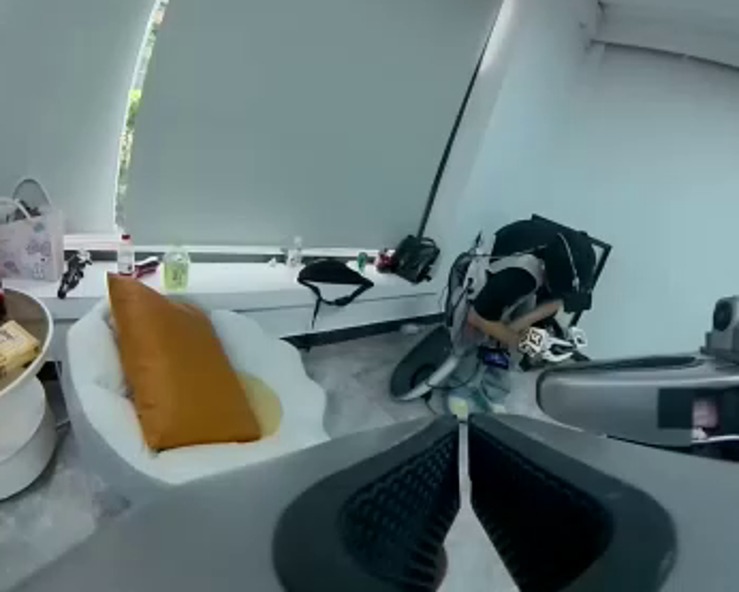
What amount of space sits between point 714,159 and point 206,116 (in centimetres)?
300.6

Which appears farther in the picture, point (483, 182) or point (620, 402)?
point (483, 182)

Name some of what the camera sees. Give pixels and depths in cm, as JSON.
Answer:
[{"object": "white egg-shaped seat", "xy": [293, 402], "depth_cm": 119.1}, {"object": "orange cushion", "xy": [180, 364], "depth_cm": 85.6}]

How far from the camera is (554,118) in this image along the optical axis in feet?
6.625

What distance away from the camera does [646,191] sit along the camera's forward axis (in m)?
1.688

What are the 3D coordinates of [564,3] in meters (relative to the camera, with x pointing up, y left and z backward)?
(2.066, -1.244, -1.424)

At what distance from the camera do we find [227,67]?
3.687 feet

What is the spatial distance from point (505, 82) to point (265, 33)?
139.5 centimetres

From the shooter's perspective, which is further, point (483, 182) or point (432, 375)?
point (483, 182)

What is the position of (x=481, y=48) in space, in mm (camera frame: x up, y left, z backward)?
(1619, -650, -1642)

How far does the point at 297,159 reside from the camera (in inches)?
59.35

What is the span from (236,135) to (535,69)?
6.278ft

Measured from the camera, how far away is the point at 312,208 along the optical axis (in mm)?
1692

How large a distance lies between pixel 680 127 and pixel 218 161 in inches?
113.57

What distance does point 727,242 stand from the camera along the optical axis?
128.8 cm

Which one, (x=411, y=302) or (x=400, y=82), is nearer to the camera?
(x=400, y=82)

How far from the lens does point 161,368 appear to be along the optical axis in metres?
0.784

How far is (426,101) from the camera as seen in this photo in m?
1.689
